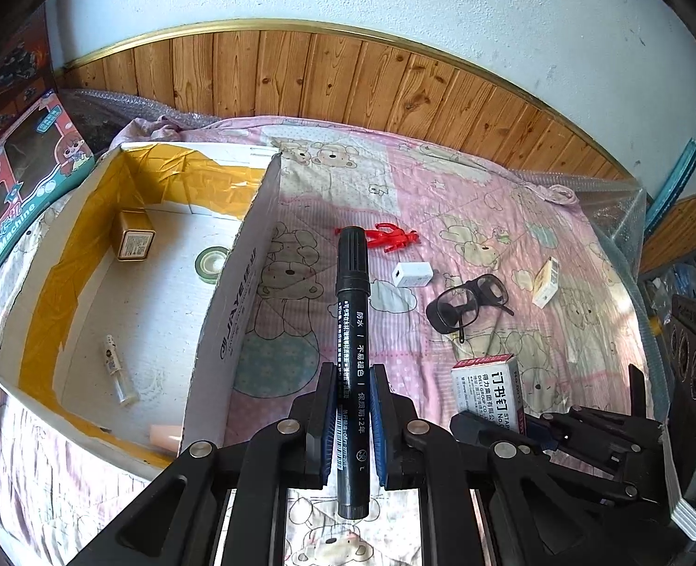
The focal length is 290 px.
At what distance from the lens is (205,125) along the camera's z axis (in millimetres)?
485

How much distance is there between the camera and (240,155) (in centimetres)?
27.6

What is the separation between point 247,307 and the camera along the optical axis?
266 millimetres

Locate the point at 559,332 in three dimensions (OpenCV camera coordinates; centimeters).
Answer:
(35.4, 7.8, 37.8)

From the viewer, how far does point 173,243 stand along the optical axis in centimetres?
32.5

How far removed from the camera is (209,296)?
29.9 cm

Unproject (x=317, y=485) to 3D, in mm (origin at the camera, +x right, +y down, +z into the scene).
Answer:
(-9, 55, 64)

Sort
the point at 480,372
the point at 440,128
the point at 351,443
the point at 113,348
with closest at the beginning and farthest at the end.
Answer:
the point at 351,443
the point at 480,372
the point at 113,348
the point at 440,128

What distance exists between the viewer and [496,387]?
12.6 centimetres

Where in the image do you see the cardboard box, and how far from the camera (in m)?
[175, 279], 0.299 m

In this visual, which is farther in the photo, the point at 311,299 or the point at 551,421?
the point at 311,299

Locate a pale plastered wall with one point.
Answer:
[445, 10]

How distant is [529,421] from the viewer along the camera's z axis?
120 millimetres

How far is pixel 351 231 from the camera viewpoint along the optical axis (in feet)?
0.454

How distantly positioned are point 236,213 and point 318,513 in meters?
0.360

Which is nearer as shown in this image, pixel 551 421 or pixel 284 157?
pixel 551 421

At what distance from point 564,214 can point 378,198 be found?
0.567m

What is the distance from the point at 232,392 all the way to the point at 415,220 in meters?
0.355

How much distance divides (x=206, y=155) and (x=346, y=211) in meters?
0.215
